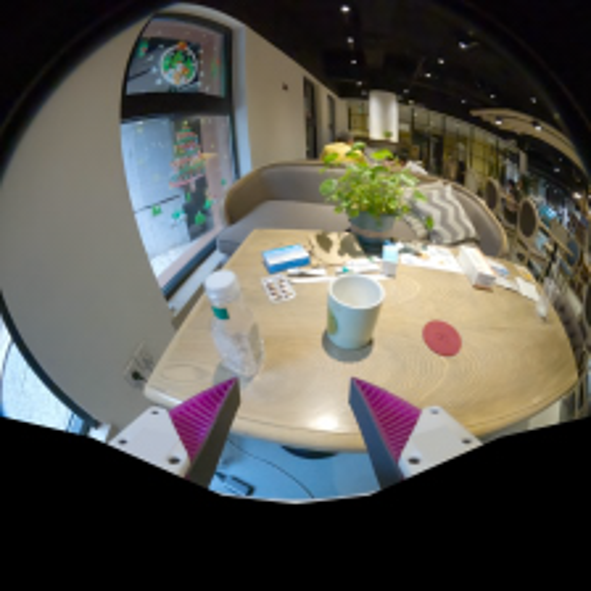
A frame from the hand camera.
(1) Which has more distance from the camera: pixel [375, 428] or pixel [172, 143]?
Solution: Pixel [172, 143].
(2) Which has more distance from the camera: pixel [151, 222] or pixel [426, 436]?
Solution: Pixel [151, 222].
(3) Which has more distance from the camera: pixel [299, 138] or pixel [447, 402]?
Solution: Pixel [299, 138].
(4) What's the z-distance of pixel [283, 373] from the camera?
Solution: 334 mm.
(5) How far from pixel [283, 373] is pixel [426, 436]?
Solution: 279 mm.
